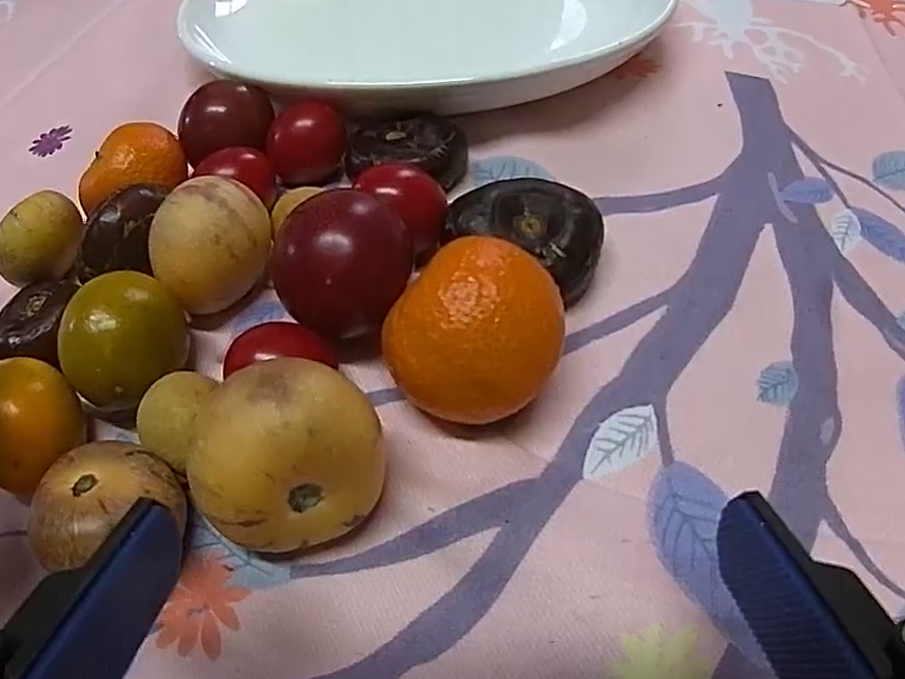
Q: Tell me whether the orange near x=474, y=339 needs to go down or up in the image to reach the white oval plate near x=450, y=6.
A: up
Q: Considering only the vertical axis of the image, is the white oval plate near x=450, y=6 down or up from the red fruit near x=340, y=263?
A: up
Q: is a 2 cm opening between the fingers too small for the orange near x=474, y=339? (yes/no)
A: yes
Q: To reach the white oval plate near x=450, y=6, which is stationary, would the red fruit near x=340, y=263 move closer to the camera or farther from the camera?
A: farther
